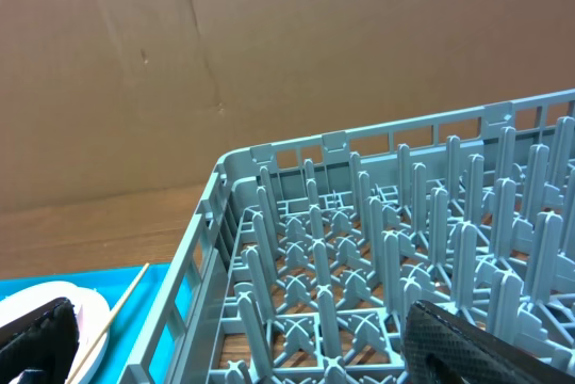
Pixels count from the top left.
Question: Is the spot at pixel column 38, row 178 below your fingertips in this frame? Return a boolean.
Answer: false

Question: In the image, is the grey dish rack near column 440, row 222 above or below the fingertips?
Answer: above

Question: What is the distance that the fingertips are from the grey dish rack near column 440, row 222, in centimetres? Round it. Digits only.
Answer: 27

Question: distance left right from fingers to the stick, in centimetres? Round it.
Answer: left by 12

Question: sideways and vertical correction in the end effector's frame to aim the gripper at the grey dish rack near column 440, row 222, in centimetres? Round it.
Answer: right by 18, down by 8

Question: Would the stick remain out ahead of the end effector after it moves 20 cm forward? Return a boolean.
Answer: true

